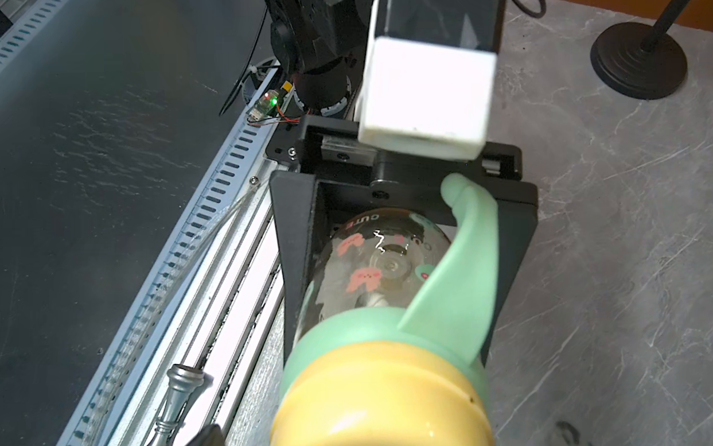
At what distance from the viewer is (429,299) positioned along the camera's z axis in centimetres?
9.5

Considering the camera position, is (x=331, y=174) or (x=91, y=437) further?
(x=91, y=437)

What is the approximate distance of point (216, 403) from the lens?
35.5 cm

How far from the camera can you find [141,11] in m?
0.577

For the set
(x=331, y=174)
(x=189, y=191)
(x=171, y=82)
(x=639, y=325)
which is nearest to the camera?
(x=331, y=174)

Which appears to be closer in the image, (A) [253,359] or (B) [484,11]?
(B) [484,11]

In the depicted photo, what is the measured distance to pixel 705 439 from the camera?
0.307 meters

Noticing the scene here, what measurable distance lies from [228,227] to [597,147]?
1.407 ft

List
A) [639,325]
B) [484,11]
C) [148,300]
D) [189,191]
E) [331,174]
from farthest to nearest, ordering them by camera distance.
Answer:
[189,191] → [148,300] → [639,325] → [331,174] → [484,11]

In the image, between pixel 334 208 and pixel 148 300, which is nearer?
pixel 334 208

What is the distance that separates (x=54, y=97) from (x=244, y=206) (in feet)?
0.981

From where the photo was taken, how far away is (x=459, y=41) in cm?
8.6

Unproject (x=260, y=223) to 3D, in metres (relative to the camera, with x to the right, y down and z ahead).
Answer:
(-0.101, 0.000, 0.425)

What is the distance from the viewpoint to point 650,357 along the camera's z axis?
0.336 meters

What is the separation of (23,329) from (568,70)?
66.5 cm

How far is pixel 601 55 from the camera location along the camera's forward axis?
1.558 ft

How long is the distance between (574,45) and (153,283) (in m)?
0.582

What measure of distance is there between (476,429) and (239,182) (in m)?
0.407

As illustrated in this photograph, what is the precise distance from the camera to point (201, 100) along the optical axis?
1.643 feet

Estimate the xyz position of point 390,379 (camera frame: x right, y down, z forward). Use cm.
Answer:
(0.7, 3.0, 8.0)

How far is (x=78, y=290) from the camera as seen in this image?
1.336ft

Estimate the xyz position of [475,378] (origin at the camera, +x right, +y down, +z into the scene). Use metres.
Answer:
(0.029, 0.035, 0.091)

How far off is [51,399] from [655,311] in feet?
1.858
